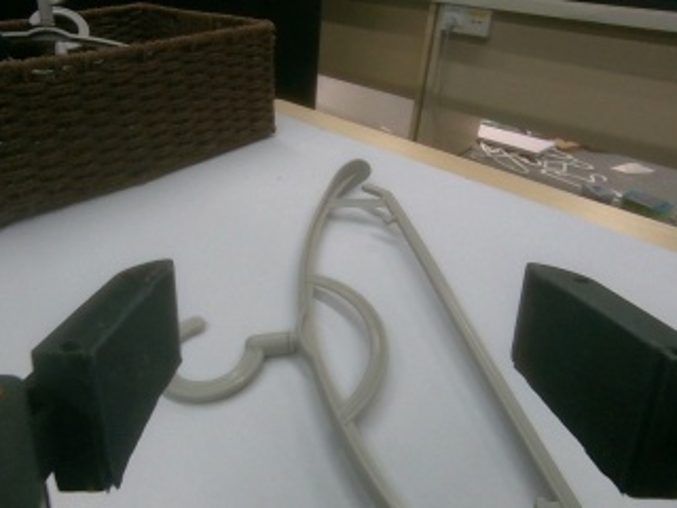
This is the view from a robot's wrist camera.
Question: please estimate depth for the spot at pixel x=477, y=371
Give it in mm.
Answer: 266mm

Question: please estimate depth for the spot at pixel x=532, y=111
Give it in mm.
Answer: 1594mm

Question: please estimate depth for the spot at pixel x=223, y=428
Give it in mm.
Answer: 222mm

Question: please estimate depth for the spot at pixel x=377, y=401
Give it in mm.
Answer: 243mm

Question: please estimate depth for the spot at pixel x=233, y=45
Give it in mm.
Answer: 451mm

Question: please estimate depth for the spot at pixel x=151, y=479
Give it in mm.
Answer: 198mm

